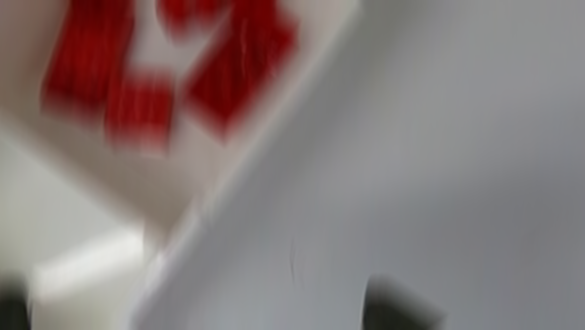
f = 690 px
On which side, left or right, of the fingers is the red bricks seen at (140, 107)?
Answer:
left
